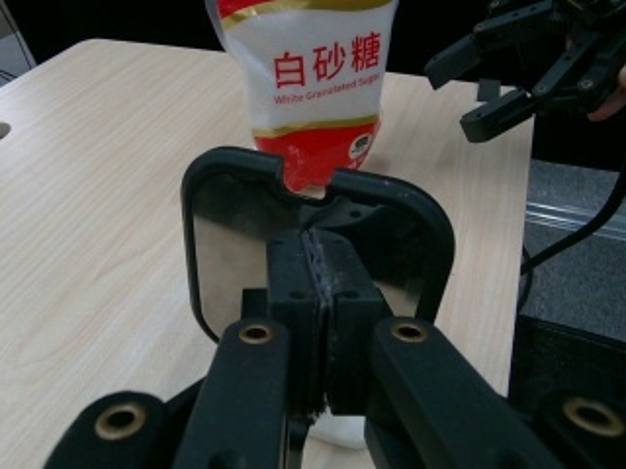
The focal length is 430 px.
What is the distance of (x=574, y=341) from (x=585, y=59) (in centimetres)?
26.2

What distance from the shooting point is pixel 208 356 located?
0.241 m

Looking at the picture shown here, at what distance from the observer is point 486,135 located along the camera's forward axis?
0.282 metres

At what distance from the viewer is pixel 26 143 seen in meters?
0.397

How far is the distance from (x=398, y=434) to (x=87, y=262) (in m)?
0.281

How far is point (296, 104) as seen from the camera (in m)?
0.275

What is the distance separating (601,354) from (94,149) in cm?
49.7

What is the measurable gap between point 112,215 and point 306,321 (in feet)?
0.954

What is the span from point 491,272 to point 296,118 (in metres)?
0.161

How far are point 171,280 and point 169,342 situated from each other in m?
0.048

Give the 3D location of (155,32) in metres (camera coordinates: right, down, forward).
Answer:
(-0.389, -0.501, 1.011)

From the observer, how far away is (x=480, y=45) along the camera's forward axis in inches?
12.83

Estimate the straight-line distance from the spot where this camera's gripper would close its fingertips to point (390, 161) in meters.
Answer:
0.270

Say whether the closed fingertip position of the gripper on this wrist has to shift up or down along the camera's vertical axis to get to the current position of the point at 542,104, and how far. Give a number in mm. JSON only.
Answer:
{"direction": "up", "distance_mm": 86}

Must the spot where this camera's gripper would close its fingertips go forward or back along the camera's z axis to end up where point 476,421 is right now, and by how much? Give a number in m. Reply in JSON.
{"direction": "back", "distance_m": 0.059}

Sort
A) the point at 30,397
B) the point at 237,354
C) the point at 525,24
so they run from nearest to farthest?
the point at 237,354 → the point at 30,397 → the point at 525,24

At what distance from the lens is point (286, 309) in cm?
8.0

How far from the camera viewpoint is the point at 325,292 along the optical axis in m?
0.085

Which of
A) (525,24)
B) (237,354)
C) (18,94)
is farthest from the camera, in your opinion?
(18,94)

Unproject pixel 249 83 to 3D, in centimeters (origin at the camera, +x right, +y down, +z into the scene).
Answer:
(-4.1, -9.6, 26.6)

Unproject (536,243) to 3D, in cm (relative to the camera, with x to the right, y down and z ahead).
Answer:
(53.0, 2.1, 106.5)

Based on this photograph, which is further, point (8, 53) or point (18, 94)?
point (8, 53)

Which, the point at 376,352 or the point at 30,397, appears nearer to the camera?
the point at 376,352

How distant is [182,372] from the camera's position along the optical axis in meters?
0.234

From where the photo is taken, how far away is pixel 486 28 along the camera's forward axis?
315 millimetres

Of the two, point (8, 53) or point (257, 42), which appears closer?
point (257, 42)

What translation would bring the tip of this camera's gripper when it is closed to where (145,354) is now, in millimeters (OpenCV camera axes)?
(-97, 63, 128)
